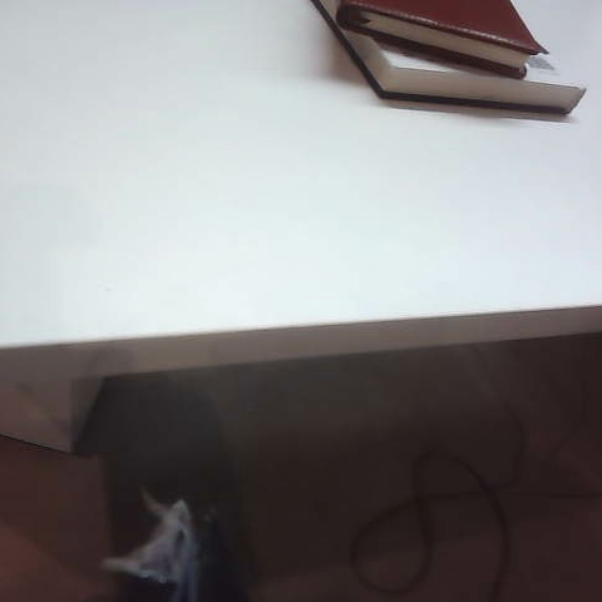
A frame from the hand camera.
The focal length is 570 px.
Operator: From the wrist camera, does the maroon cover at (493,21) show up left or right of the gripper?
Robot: Right.
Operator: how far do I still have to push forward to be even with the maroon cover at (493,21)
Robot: 40.4 cm.
